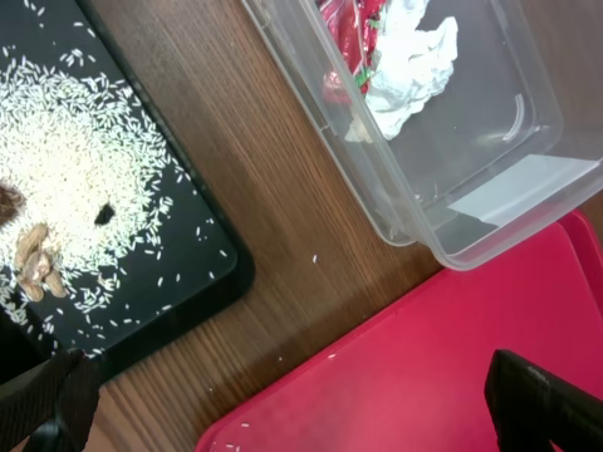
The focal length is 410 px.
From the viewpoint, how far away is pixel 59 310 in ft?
0.970

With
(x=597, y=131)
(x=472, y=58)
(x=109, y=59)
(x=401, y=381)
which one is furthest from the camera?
(x=401, y=381)

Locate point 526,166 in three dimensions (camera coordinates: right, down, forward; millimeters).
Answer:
(177, -47, 323)

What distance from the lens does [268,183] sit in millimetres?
315

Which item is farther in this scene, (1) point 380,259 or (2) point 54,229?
(1) point 380,259

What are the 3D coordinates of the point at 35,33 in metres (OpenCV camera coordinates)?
(-0.177, -0.128, 0.265)

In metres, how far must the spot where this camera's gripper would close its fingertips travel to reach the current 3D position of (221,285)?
0.231

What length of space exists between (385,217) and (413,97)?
0.096m

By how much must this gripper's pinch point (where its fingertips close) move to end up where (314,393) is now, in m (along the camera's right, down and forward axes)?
(0.014, 0.112, 0.259)

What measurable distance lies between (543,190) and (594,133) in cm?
8.4

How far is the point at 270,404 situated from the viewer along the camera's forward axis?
34.6 centimetres

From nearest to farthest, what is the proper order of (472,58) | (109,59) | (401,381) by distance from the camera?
1. (109,59)
2. (472,58)
3. (401,381)

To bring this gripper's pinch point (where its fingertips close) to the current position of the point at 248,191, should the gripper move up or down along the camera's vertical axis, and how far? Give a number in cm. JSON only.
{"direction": "up", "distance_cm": 6.0}

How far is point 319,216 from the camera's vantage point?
329mm

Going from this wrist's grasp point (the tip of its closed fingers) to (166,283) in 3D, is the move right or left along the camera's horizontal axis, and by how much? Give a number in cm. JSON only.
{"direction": "left", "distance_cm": 10.0}

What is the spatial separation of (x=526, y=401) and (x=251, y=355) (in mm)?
280

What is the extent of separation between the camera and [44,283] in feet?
0.948

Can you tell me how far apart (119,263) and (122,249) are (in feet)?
0.035

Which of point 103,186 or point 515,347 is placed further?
point 515,347

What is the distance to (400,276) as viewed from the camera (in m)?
0.353

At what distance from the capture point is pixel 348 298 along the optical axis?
0.346 m

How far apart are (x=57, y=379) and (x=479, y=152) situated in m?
0.344

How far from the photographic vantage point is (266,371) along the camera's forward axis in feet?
1.119

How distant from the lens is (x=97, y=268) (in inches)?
11.65

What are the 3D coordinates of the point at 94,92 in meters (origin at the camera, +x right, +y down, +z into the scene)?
(-0.143, -0.092, 0.277)

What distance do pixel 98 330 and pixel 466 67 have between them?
0.356 m

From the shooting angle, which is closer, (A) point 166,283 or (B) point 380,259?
(A) point 166,283
